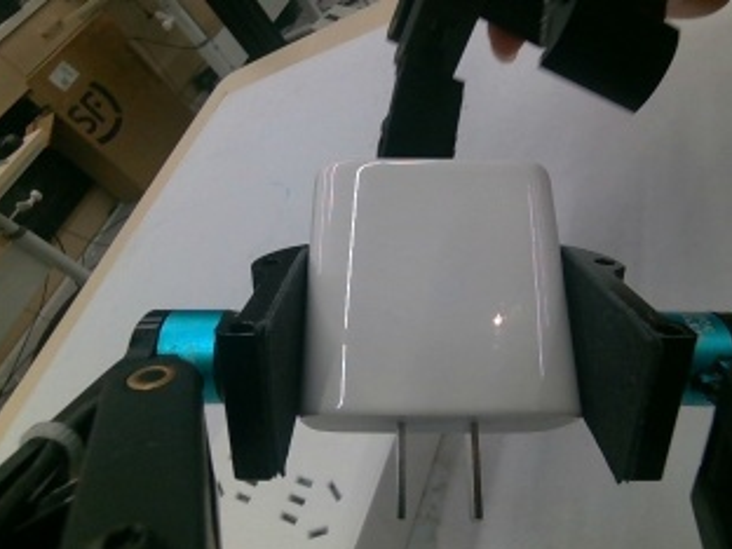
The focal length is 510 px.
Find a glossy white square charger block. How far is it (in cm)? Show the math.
Position in the image: (439, 353)
Endpoints: (308, 295), (564, 295)
Size in pixels = 564 - 308 = 256 px
Actual size ≈ 4.5 cm
Distance = focal length * actual size / size in pixels = 510 * 4.5 / 256 = 9.0 cm
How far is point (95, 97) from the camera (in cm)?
234.1
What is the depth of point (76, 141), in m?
2.331
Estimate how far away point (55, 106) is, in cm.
221.4
